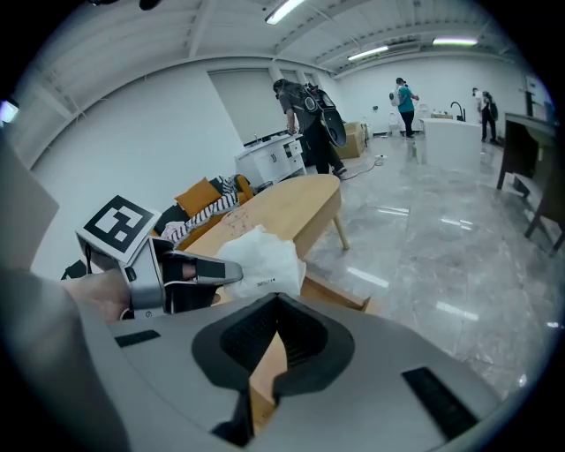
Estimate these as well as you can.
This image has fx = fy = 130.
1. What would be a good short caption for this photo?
A gripper holds a crumpled white item beside a wooden table in a bright, open room.
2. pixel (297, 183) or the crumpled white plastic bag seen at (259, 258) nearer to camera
The crumpled white plastic bag seen at (259, 258)
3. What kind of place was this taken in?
It is a large indoor room with white walls, a shiny grey tiled floor, and bright ceiling lights.
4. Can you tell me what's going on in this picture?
In a fisheye view, a gripper with a black-and-white marker holds something white and crumpled by a light wooden table, while several people stand farther back in a large white room.
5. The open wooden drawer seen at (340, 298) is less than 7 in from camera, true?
No
